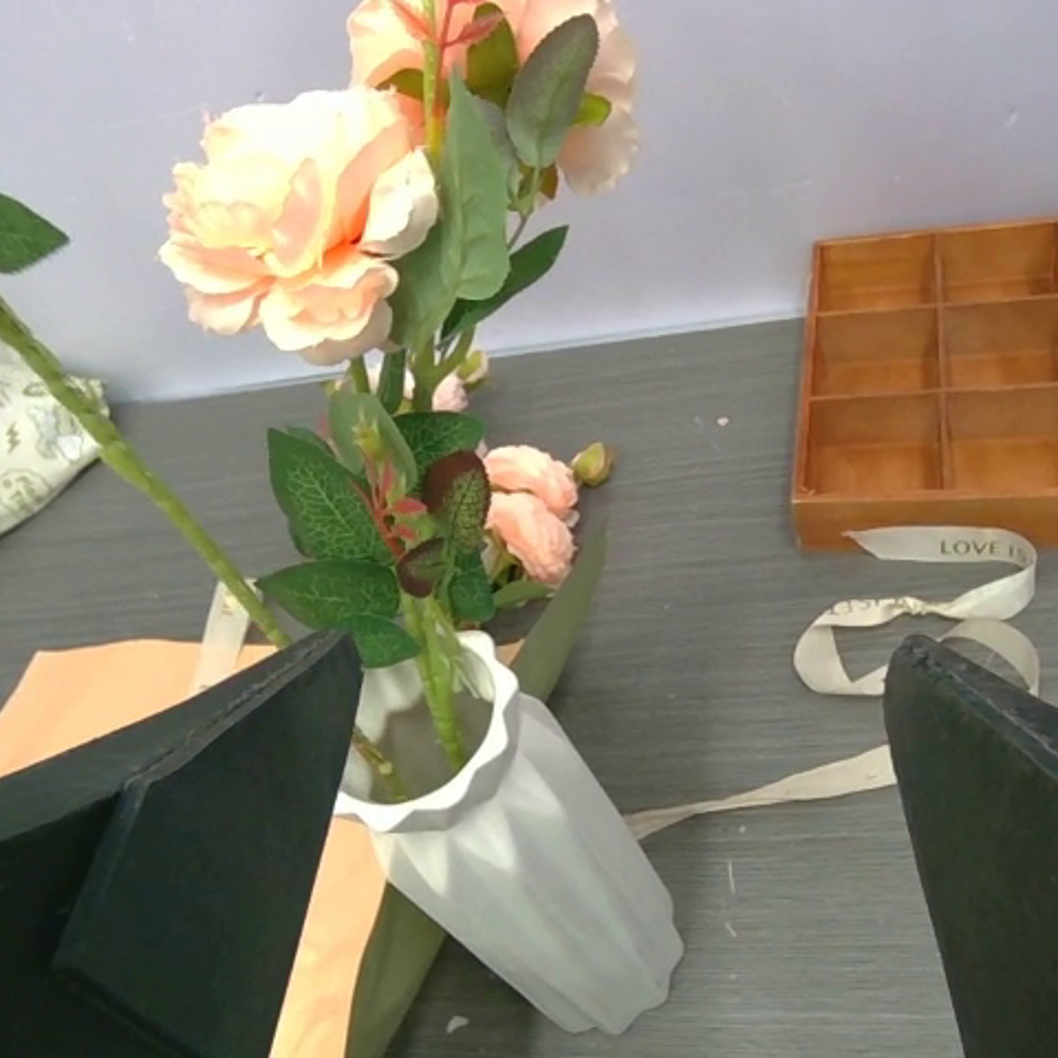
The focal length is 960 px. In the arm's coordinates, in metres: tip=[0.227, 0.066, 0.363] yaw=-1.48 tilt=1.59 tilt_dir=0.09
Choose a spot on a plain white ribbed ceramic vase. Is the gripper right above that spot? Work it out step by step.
Plain white ribbed ceramic vase: pixel (510, 854)
Going straight down, the gripper lands: below the image
Gap right in the image ~ -0.075 m
Gap up in the image ~ 0.040 m
Image right, in the arm's axes = (cos(yaw), sin(yaw)) = (cos(-1.48), sin(-1.48)) = (0.091, -0.996)
Image up, in the arm's axes = (-sin(yaw), cos(yaw)) = (0.996, 0.091)
Move = gap right * image right + gap up * image up = -0.075 * (0.091, -0.996) + 0.040 * (0.996, 0.091) = (0.033, 0.078) m
New position = tip + move = (0.227, 0.066) + (0.033, 0.078) = (0.260, 0.144) m
Length of the move = sqrt(0.033**2 + 0.078**2) = 0.085 m
Lined up (within 0.02 m)? 0.085 >= 0.02, so no
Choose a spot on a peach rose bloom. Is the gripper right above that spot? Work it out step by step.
Peach rose bloom: pixel (303, 203)
Going straight down, the gripper lands: below the image
Gap right in the image ~ -0.065 m
Gap up in the image ~ 0.113 m
Image right, in the arm's axes = (cos(yaw), sin(yaw)) = (cos(-1.48), sin(-1.48)) = (0.091, -0.996)
Image up, in the arm's axes = (-sin(yaw), cos(yaw)) = (0.996, 0.091)
Move = gap right * image right + gap up * image up = -0.065 * (0.091, -0.996) + 0.113 * (0.996, 0.091) = (0.107, 0.075) m
New position = tip + move = (0.227, 0.066) + (0.107, 0.075) = (0.334, 0.141) m
Length of the move = sqrt(0.107**2 + 0.075**2) = 0.131 m
Lined up (within 0.02 m)? 0.131 >= 0.02, so no
